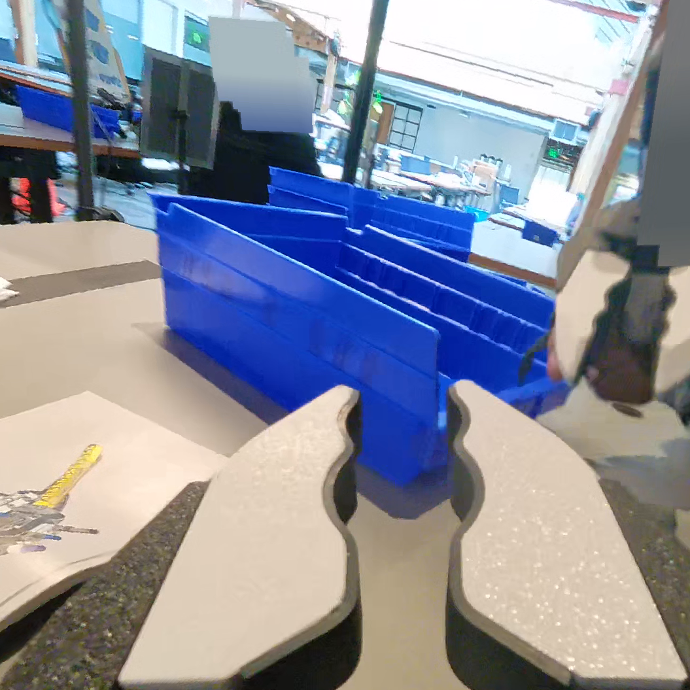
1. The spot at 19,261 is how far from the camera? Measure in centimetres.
55.2
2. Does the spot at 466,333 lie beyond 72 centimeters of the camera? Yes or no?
No
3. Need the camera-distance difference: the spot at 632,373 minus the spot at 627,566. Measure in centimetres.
23.7
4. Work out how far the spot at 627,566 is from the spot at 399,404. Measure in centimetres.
22.6
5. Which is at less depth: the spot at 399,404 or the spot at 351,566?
spot at 351,566
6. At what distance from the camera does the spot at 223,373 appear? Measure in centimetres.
40.9
